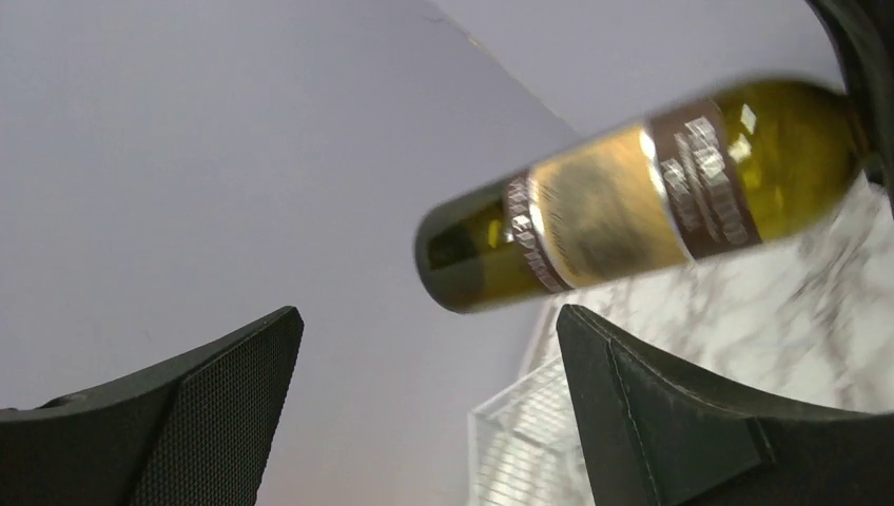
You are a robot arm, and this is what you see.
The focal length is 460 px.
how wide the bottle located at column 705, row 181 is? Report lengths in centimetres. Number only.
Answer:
6.3
